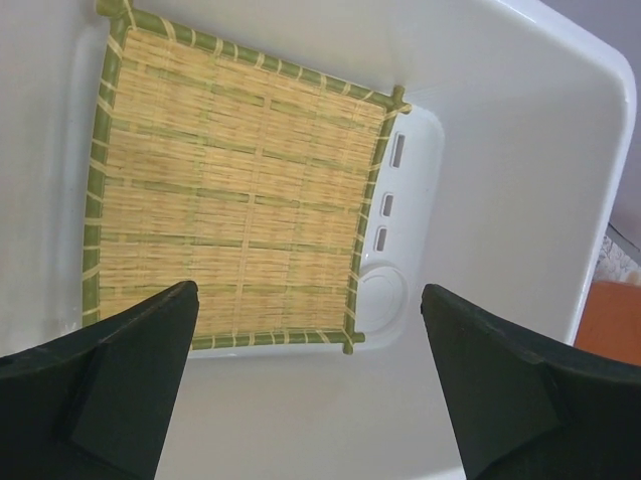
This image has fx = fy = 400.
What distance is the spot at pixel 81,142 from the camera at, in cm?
23.4cm
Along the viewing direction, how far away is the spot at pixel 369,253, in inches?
14.1in
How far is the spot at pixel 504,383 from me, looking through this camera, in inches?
3.5in
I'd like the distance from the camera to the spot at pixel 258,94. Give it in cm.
27.3cm
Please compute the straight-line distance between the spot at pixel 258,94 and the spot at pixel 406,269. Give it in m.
0.208m
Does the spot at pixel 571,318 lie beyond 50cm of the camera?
no
